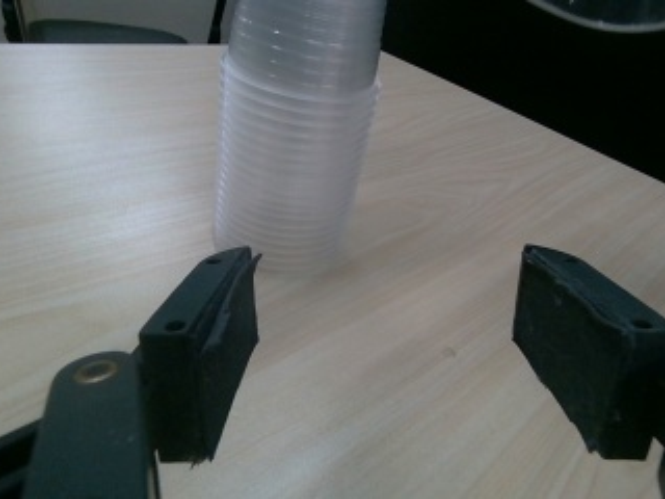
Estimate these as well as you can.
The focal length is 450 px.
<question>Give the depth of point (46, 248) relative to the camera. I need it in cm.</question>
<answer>21.4</answer>
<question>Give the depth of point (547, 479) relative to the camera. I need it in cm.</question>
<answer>16.6</answer>
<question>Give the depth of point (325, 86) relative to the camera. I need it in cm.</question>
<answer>17.6</answer>
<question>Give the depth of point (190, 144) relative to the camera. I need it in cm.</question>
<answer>32.0</answer>
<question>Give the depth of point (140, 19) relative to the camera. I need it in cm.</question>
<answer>146.3</answer>
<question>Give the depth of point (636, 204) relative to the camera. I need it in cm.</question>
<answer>39.1</answer>
